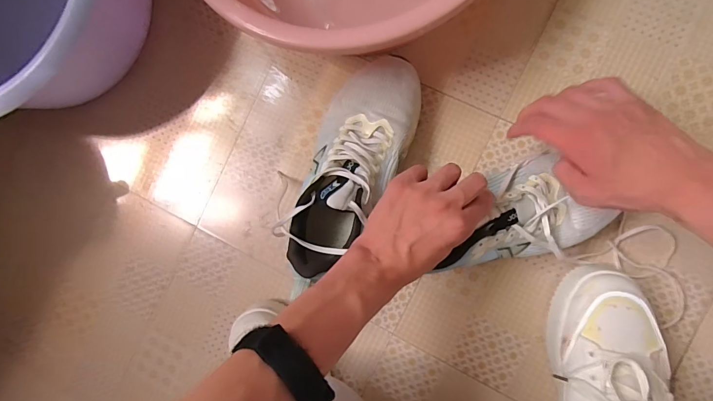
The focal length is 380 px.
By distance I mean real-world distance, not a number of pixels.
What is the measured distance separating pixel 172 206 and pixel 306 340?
353mm

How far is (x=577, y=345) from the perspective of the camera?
1.242ft

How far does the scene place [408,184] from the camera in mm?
332

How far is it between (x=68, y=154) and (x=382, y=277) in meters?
0.560

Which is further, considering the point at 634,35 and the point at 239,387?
the point at 634,35

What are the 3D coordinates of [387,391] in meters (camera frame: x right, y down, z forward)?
(0.040, 0.237, 0.471)

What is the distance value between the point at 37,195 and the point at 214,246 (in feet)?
1.086

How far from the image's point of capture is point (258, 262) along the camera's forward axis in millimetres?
507

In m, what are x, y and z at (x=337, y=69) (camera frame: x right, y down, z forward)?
(-0.024, -0.171, 0.485)

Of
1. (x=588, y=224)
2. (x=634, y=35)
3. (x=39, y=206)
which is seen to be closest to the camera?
(x=588, y=224)

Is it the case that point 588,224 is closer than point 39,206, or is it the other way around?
point 588,224

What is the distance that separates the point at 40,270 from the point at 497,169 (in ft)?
2.485

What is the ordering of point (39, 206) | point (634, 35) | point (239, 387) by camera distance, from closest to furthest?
point (239, 387), point (634, 35), point (39, 206)

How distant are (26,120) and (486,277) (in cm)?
62.4

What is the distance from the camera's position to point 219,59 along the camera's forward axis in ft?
1.679

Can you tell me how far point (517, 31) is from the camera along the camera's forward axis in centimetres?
44.6

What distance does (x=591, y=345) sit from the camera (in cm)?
37.3

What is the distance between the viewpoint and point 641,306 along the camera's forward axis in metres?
0.368

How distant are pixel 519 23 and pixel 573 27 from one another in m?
0.062

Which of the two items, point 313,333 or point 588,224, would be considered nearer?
point 313,333

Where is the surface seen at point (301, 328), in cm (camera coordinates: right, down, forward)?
(-3.7, 8.7, 25.8)

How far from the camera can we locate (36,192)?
598 mm

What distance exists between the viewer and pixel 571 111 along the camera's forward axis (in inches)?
12.64
